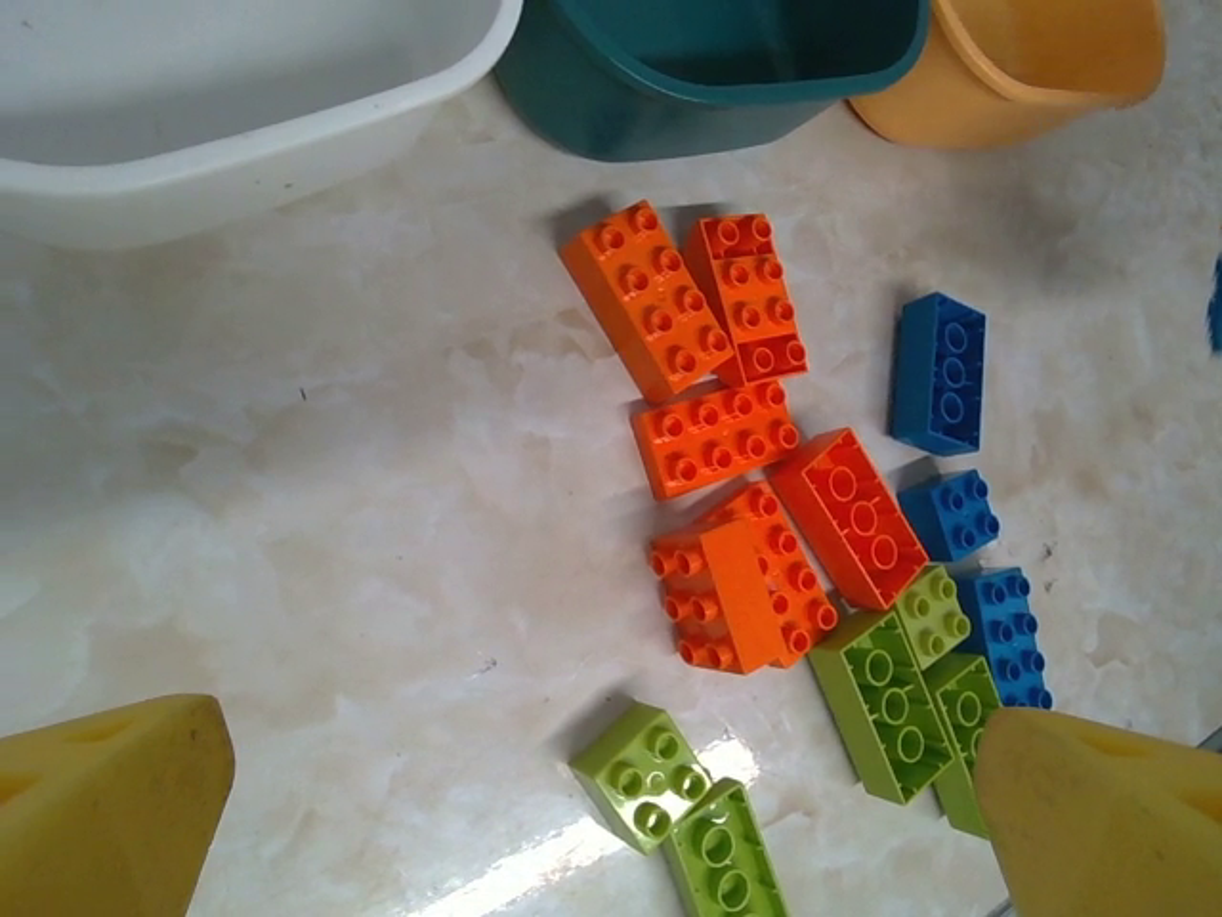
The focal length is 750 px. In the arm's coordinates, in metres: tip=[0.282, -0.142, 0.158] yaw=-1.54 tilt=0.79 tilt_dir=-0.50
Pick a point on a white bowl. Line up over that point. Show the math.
White bowl: at (167, 119)
Spot straight below the gripper: (376, 666)
Error right in the picture ≈ -0.071 m
Error up in the picture ≈ 0.154 m
Picture right, in the arm's axes = (cos(yaw), sin(yaw)) = (cos(-1.54), sin(-1.54)) = (0.031, -1.000)
Picture up, in the arm's axes = (-sin(yaw), cos(yaw)) = (1.000, 0.031)
Move = error right × picture right + error up × picture up = -0.071 × (0.031, -1.000) + 0.154 × (1.000, 0.031) = (0.152, 0.076) m
New position = tip + move = (0.282, -0.142) + (0.152, 0.076) = (0.434, -0.066) m
Length of the move = √(0.152² + 0.076²) = 0.170 m
Already lined up (within 0.02 m)? 0.170 ≥ 0.02, so no
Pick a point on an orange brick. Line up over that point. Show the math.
Orange brick: at (625, 266)
Spot straight below the gripper: (376, 666)
Error right in the picture ≈ 0.069 m
Error up in the picture ≈ 0.132 m
Picture right, in the arm's axes = (cos(yaw), sin(yaw)) = (cos(-1.54), sin(-1.54)) = (0.031, -1.000)
Picture up, in the arm's axes = (-sin(yaw), cos(yaw)) = (1.000, 0.031)
Move = error right × picture right + error up × picture up = 0.069 × (0.031, -1.000) + 0.132 × (1.000, 0.031) = (0.134, -0.065) m
New position = tip + move = (0.282, -0.142) + (0.134, -0.065) = (0.416, -0.207) m
Length of the move = √(0.134² + (-0.065)²) = 0.149 m
Already lined up (within 0.02 m)? 0.149 ≥ 0.02, so no
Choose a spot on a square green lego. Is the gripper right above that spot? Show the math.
Square green lego: at (642, 774)
Spot straight below the gripper: (376, 666)
Error right in the picture ≈ 0.077 m
Error up in the picture ≈ -0.032 m
Picture right, in the arm's axes = (cos(yaw), sin(yaw)) = (cos(-1.54), sin(-1.54)) = (0.031, -1.000)
Picture up, in the arm's axes = (-sin(yaw), cos(yaw)) = (1.000, 0.031)
Move = error right × picture right + error up × picture up = 0.077 × (0.031, -1.000) + (-0.032) × (1.000, 0.031) = (-0.030, -0.078) m
New position = tip + move = (0.282, -0.142) + (-0.030, -0.078) = (0.252, -0.220) m
Length of the move = √((-0.030)² + (-0.078)²) = 0.084 m
Lined up (within 0.02 m)? 0.084 ≥ 0.02, so no
